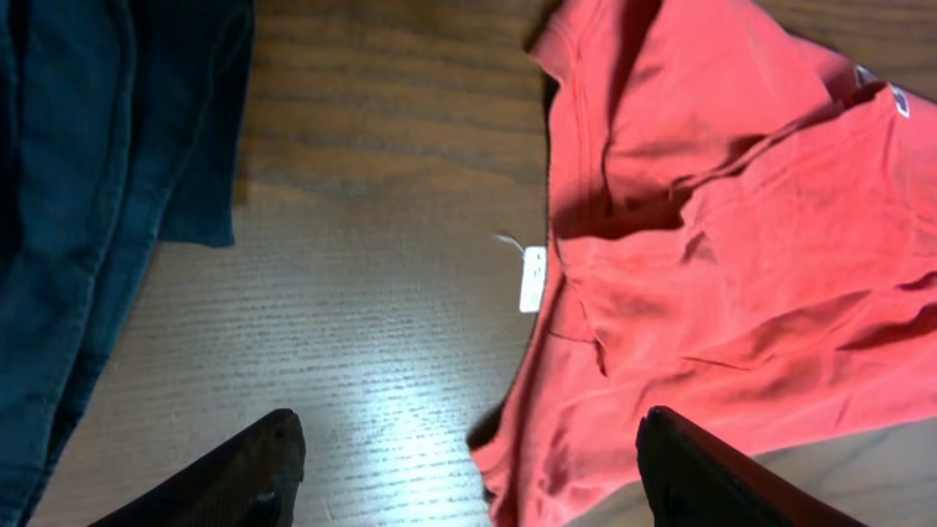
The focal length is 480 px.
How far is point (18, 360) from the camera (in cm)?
12.8
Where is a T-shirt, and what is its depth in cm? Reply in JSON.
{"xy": [740, 308], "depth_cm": 27.0}
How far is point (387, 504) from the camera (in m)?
0.24
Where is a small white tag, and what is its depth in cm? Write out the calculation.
Position in the image: (535, 253)
Endpoints: (530, 311), (536, 246)
Span in the image = sqrt((536 - 530)**2 + (311 - 246)**2) = 65 px
Physical span ~ 3.3 cm
Depth = focal length * physical span / span in the image = 480 * 3.3 / 65 = 24.4 cm
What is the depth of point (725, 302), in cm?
26.4
